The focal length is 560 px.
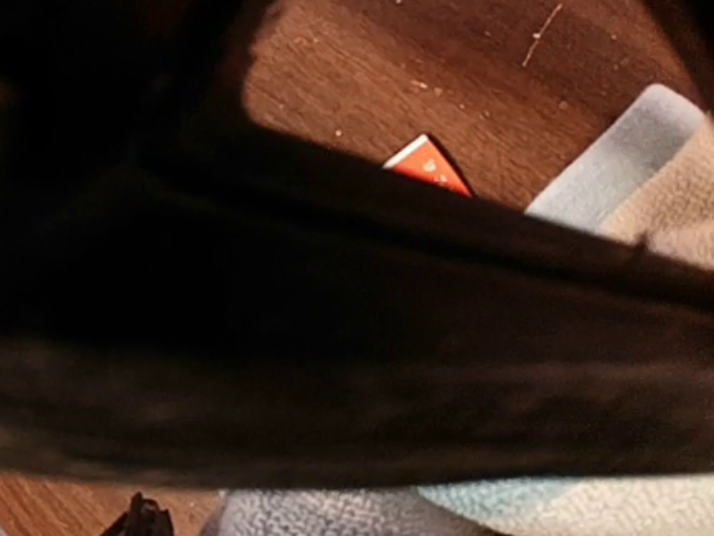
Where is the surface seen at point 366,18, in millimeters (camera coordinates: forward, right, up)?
(128, 3, 61)

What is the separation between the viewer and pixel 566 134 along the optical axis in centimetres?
11.5

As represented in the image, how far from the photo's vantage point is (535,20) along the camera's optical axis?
4.57 inches

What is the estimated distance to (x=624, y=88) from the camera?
11.1 centimetres

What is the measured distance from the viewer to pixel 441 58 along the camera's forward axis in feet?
0.403

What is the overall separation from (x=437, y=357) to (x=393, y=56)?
115 millimetres

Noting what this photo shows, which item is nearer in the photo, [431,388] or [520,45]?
[431,388]

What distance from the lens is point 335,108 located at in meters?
0.131

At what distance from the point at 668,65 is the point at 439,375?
0.117 m

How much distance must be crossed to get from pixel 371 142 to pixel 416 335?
0.108 m

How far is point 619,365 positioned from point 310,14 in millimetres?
129

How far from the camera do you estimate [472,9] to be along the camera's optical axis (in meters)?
0.120

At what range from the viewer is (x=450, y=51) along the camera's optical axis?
12.2 centimetres

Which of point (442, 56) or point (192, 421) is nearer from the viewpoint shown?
point (192, 421)

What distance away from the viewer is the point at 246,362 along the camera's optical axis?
2.3 cm

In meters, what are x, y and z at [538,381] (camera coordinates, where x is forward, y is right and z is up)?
(0.026, 0.009, -0.006)

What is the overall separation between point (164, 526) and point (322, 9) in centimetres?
12.5

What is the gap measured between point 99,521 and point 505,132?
0.540ft

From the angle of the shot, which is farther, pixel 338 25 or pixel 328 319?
pixel 338 25

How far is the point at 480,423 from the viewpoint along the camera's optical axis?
25 millimetres

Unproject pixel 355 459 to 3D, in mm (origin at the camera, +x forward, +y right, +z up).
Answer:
(24, 0, -9)
